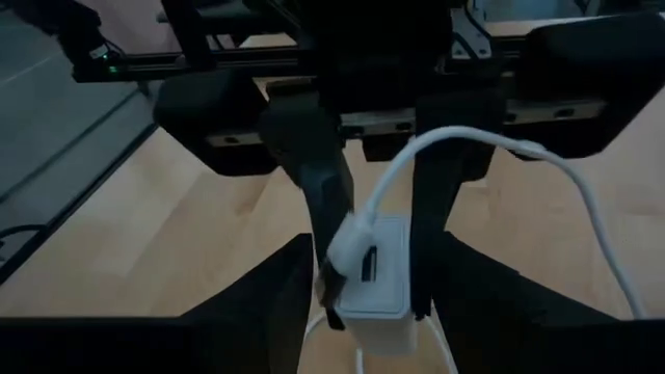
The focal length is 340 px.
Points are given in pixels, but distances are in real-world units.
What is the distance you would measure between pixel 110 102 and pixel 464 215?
106.60 inches

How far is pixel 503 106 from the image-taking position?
0.116 m

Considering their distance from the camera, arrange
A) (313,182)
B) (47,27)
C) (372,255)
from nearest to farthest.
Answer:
(372,255), (313,182), (47,27)

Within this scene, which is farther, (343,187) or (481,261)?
(343,187)

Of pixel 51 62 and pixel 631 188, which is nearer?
pixel 631 188

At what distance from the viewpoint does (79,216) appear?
0.342 m

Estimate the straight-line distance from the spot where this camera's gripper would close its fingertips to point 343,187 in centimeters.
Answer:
2.5

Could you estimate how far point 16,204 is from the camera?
1.622 meters

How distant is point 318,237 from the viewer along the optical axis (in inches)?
4.87

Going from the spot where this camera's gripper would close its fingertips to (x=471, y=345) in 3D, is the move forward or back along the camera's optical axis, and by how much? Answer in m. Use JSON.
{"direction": "back", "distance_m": 0.034}

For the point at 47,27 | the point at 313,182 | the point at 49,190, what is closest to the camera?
the point at 313,182

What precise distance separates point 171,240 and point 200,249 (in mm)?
33

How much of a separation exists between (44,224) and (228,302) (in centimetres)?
39.6

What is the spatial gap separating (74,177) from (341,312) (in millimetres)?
2112

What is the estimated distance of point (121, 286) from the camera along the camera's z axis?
274 millimetres

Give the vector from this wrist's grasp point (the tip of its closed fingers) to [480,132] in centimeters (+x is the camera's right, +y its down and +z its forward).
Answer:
(3.9, -3.7, 0.5)

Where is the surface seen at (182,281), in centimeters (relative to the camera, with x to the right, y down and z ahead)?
(-12.5, 7.6, 27.1)

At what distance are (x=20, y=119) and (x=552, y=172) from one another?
3.122 metres

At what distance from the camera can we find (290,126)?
0.131 meters

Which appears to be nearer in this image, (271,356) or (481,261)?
(271,356)

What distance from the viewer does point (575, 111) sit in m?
0.130

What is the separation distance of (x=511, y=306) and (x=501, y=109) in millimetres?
78

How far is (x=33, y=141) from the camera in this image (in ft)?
6.683

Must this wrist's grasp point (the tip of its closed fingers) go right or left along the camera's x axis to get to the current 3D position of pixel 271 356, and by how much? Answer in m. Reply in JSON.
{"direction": "left", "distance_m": 0.022}

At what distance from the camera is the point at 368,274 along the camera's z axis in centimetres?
10.4

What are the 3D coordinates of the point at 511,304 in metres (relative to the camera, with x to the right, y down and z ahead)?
(0.032, 0.022, 0.061)

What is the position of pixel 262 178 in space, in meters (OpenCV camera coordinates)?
(-0.077, -0.010, 0.351)
